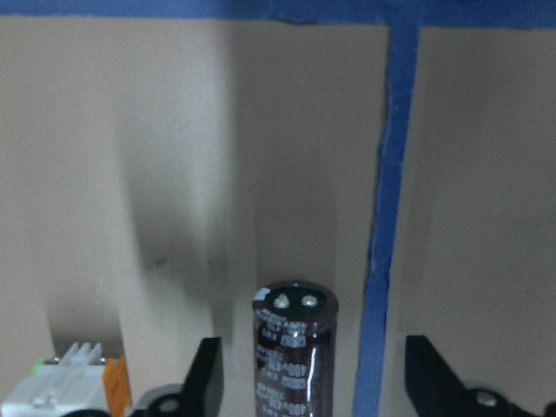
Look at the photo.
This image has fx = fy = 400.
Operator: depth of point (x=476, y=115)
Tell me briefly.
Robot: Along the camera's viewing axis, point (x=476, y=115) is 13.6 cm out.
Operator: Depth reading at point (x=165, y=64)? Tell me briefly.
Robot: Point (x=165, y=64) lies at roughly 13.3 cm from the camera.
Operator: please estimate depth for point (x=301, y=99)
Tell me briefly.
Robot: In this image, the depth of point (x=301, y=99) is roughly 13.6 cm.
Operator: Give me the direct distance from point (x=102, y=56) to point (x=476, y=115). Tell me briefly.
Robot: Going straight from point (x=102, y=56) to point (x=476, y=115) covers 12.7 cm.
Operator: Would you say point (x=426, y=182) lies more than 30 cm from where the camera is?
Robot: No.
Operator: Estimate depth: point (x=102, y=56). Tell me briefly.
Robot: Measured from the camera, point (x=102, y=56) is 13.3 cm away.
